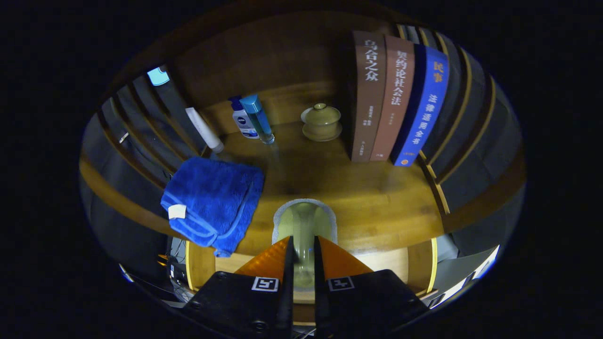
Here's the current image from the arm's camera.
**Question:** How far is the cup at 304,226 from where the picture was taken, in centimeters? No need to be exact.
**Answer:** I'd estimate 13 centimeters.

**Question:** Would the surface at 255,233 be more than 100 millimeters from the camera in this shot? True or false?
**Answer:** True.

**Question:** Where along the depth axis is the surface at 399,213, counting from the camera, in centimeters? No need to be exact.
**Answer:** Looks like 21 centimeters.

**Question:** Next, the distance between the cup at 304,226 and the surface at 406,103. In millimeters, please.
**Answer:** About 210 millimeters, straight-line.

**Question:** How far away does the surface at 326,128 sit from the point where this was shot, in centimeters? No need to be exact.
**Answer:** 30 centimeters from the camera.

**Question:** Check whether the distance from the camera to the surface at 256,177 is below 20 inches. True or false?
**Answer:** True.

